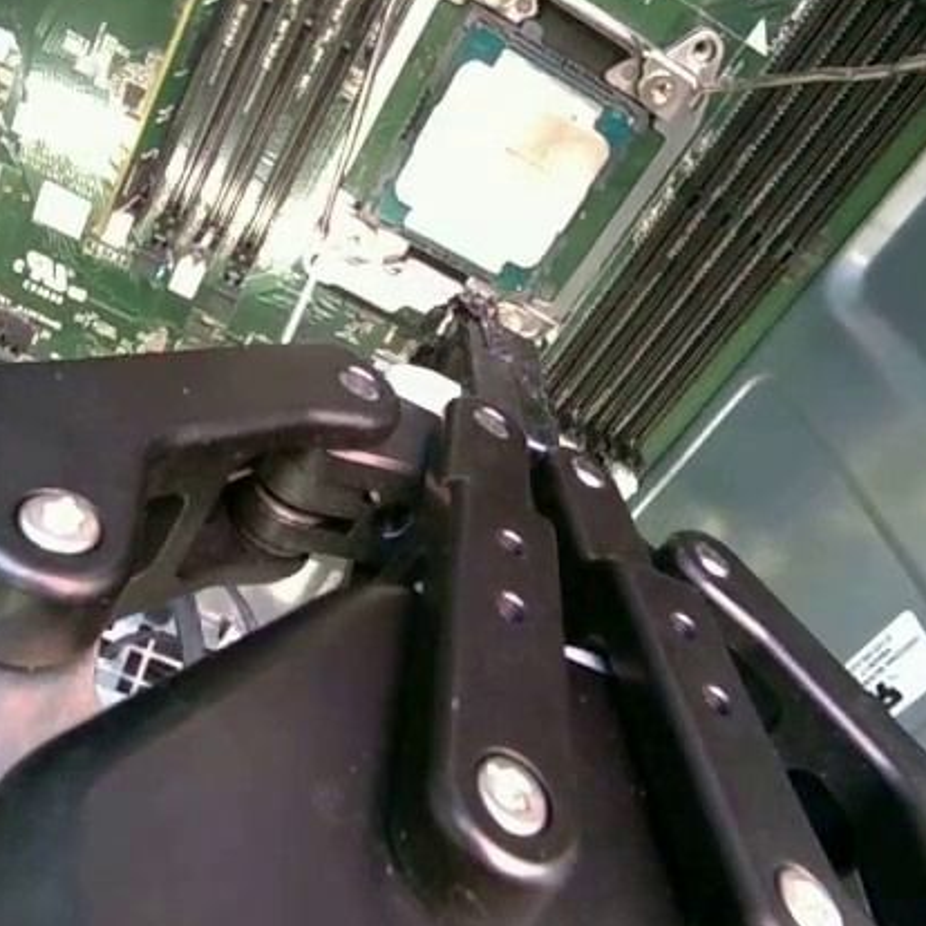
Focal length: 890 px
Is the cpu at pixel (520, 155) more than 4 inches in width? no
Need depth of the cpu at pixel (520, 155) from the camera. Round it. about 22 centimeters
